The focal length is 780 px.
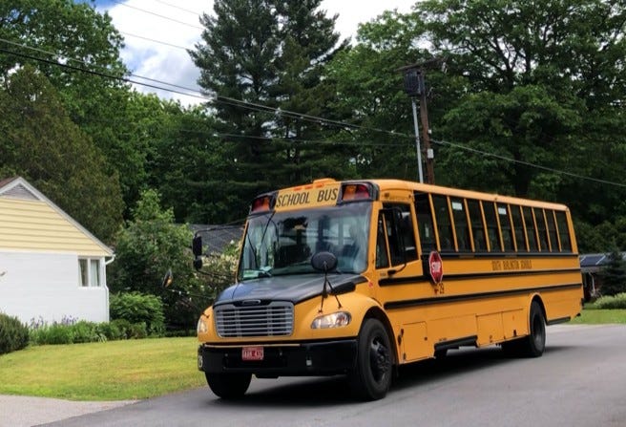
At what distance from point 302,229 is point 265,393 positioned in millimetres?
2447

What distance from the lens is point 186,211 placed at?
189 feet

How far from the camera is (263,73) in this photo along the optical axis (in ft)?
172

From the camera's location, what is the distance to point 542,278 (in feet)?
50.5

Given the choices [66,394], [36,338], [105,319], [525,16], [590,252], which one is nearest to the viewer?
[66,394]

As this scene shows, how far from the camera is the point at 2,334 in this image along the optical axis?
1858 cm

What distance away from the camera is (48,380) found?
1281cm

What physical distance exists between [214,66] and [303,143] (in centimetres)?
822

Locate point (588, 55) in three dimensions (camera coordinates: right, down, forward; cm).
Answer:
(1437, -822, 4088)

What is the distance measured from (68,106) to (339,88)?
1639 cm

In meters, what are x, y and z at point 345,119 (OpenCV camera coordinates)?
(2.14, -6.08, 50.94)

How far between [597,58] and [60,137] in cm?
2722

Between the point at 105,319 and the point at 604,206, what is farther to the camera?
the point at 604,206

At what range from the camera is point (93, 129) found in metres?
50.3

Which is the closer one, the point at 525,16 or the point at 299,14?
the point at 525,16

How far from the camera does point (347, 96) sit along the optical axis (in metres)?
47.6

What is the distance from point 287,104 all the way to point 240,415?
40497mm

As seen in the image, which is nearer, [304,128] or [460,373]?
[460,373]

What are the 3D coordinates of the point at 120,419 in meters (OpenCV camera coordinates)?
(-2.22, 2.38, 9.05)

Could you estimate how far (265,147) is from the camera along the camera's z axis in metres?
51.0

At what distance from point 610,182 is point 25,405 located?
42.6 metres

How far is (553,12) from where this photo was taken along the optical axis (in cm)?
4059

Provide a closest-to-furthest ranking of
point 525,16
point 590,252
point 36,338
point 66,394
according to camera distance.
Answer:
point 66,394 < point 36,338 < point 525,16 < point 590,252
